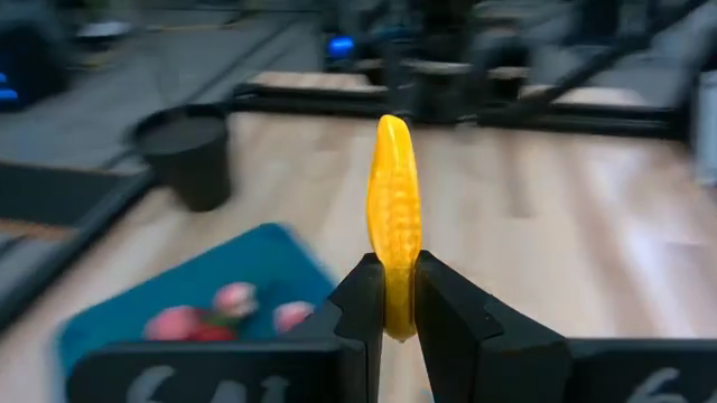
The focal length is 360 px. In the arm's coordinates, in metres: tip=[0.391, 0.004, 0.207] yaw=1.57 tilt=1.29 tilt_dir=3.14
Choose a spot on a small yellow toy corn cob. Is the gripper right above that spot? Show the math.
Small yellow toy corn cob: pixel (394, 197)
Going straight down, the gripper lands at: (395, 268)
Gap right in the picture ≈ -0.001 m
Gap up in the picture ≈ 0.006 m
Picture right, in the arm's axes = (cos(yaw), sin(yaw)) = (cos(1.57), sin(1.57)) = (0.001, 1.000)
Picture up, in the arm's axes = (-sin(yaw), cos(yaw)) = (-1.000, 0.001)
Move = gap right * picture right + gap up * picture up = -0.001 * (0.001, 1.000) + 0.006 * (-1.000, 0.001) = (-0.006, -0.001) m
Goal = tip + move = (0.391, 0.004) + (-0.006, -0.001) = (0.385, 0.003) m
Length of the move = sqrt((-0.006)^2 + (-0.001)^2) = 0.006 m
Lined up (within 0.02 m)? 0.006 < 0.02, so yes
